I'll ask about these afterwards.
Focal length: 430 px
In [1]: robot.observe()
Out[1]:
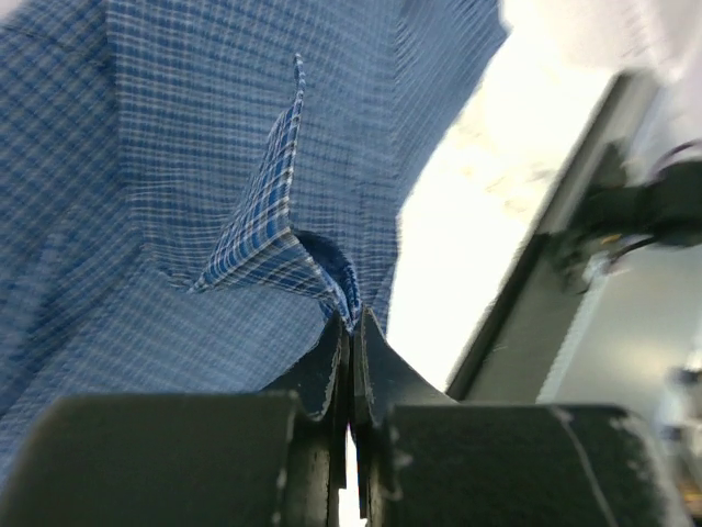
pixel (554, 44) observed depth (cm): 45
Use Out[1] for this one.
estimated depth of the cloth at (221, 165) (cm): 26
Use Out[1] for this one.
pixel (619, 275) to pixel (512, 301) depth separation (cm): 11
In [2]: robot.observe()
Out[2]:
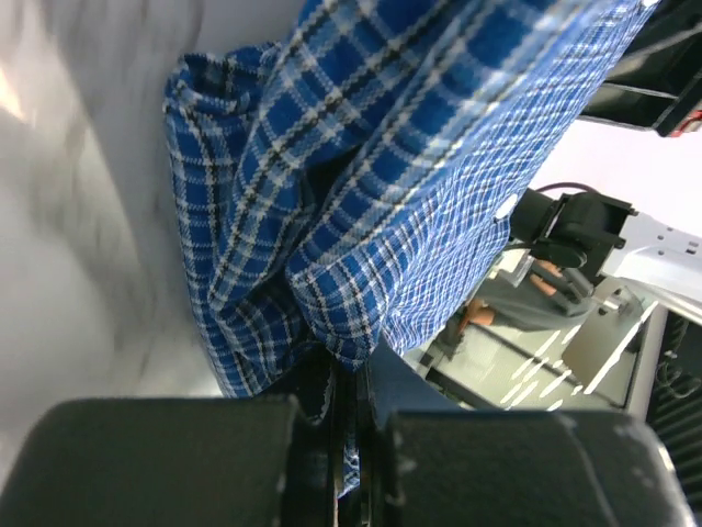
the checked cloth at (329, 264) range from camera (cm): 8
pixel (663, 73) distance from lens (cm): 25
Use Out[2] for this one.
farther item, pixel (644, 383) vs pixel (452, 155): pixel (644, 383)
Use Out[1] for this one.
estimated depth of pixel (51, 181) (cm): 22
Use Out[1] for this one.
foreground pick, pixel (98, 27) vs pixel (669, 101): pixel (98, 27)
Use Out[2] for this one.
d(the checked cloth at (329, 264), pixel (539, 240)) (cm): 48
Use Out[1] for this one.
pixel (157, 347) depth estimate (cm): 26
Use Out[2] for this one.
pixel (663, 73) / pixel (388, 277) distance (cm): 26
